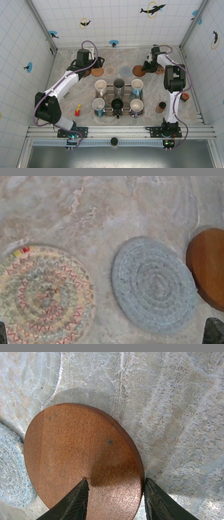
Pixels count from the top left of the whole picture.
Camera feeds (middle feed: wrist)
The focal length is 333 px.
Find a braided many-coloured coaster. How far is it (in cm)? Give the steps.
Location: (40, 297)
Endpoints: (3, 259), (78, 341)
Apparent size = √((78 - 3)² + (341 - 259)²) = 111 px
Physical size ≈ 10.2 cm
Depth = focal length × physical size / apparent size = 333 × 10.2 / 111 = 30.6 cm
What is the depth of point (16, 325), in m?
0.288
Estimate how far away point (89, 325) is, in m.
0.312
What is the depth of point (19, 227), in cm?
33.8
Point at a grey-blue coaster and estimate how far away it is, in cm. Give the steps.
Location: (154, 284)
Endpoints: (125, 241), (179, 331)
Apparent size = √((179 - 125)² + (331 - 241)²) = 105 px
Physical size ≈ 11.2 cm
Depth = focal length × physical size / apparent size = 333 × 11.2 / 105 = 35.5 cm
